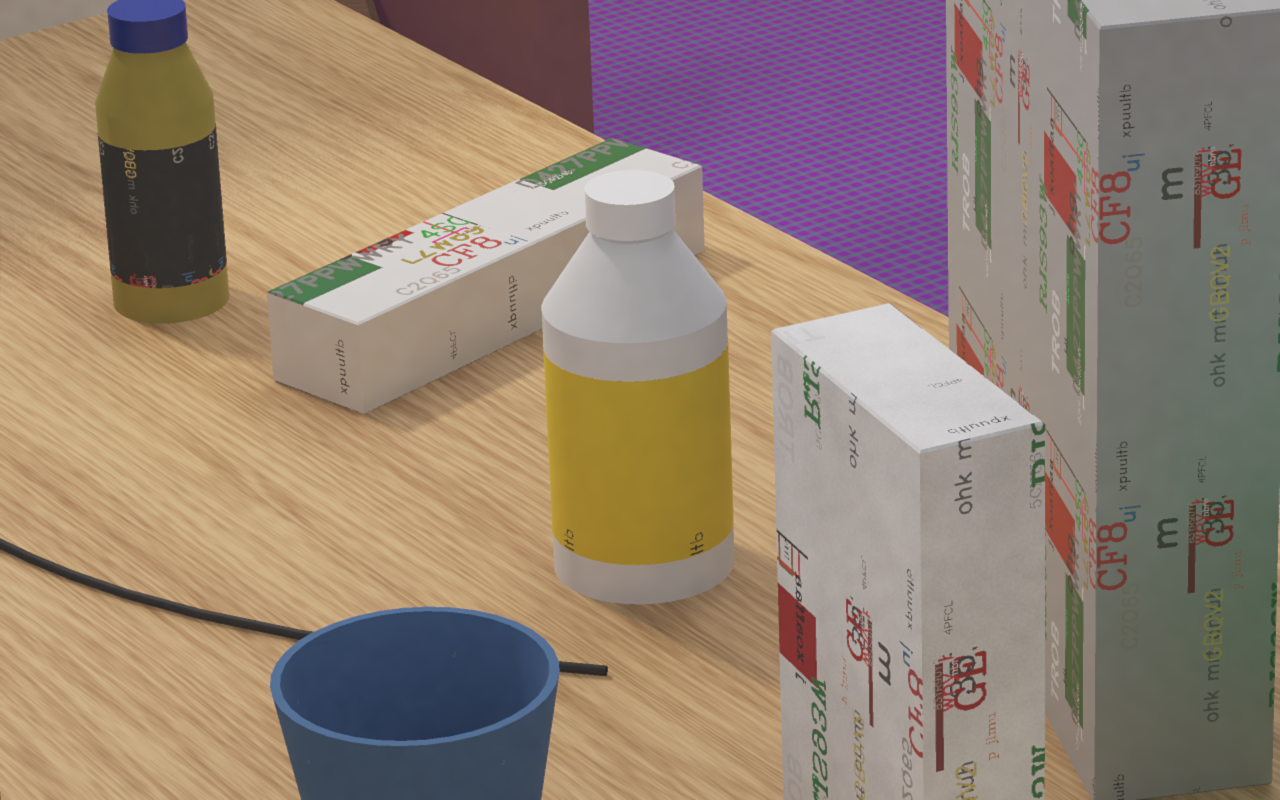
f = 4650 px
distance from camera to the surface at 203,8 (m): 2.1
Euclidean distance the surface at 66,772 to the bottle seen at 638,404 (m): 0.2
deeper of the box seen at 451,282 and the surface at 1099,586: box seen at 451,282
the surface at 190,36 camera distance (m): 2.1
